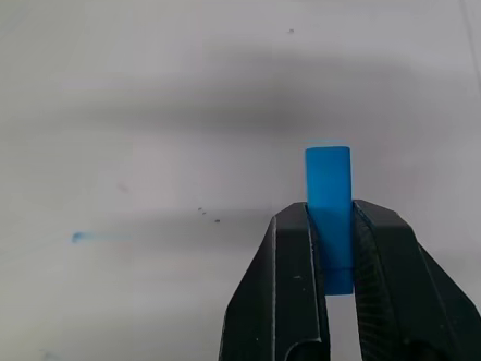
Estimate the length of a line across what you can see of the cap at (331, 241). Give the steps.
Actual span ≈ 3.2 cm
Opposite edges: (327, 146), (334, 295)
Apparent span = √((334 - 327)² + (295 - 146)²) = 149 px
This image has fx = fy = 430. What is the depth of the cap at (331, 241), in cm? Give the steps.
Depth = focal length × actual span / apparent span = 430 × 3.2 / 149 = 9.2 cm
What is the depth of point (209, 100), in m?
0.18
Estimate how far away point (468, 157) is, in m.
0.23
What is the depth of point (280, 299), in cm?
6.6
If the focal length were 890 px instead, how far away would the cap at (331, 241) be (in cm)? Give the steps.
Depth = focal length × actual span / apparent span = 890 × 3.2 / 149 = 19.1 cm
